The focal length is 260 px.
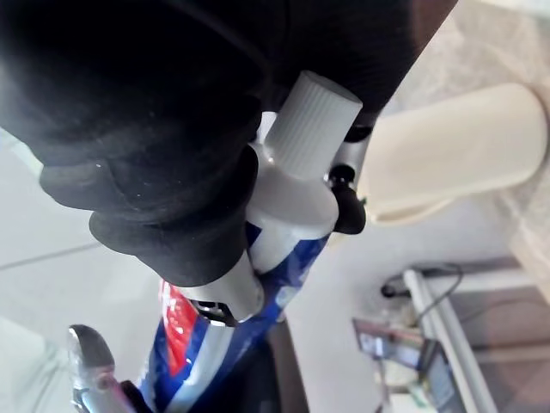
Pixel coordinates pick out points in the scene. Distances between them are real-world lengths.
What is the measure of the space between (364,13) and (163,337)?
0.122m

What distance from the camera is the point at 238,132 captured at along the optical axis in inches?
2.40

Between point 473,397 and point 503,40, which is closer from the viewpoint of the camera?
point 503,40

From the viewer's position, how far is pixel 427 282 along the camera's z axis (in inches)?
30.69

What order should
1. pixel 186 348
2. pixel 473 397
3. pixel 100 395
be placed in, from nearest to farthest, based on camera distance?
1. pixel 186 348
2. pixel 100 395
3. pixel 473 397

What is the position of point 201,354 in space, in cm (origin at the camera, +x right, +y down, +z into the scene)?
(-2.4, 5.1, 9.6)

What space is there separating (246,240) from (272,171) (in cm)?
2.5

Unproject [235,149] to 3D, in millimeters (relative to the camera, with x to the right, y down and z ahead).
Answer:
(-7, -16, 63)

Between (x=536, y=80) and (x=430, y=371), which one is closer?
(x=536, y=80)

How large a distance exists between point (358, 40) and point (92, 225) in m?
0.082

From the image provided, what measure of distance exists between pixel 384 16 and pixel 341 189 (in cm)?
7.5

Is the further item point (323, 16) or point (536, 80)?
point (536, 80)

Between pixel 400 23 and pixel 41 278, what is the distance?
1.294 metres

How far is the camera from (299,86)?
0.078 meters

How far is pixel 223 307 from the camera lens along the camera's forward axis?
87 mm

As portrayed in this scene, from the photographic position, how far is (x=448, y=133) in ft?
0.588

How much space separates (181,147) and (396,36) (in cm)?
6.2

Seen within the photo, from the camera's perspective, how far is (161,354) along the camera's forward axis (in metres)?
0.104

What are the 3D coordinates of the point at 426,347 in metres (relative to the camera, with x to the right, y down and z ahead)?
(0.444, 0.360, 0.717)

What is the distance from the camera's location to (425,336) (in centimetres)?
71.6

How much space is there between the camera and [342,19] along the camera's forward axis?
0.062 m

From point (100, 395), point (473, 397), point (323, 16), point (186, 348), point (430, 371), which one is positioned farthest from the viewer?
point (430, 371)

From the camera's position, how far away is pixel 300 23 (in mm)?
62
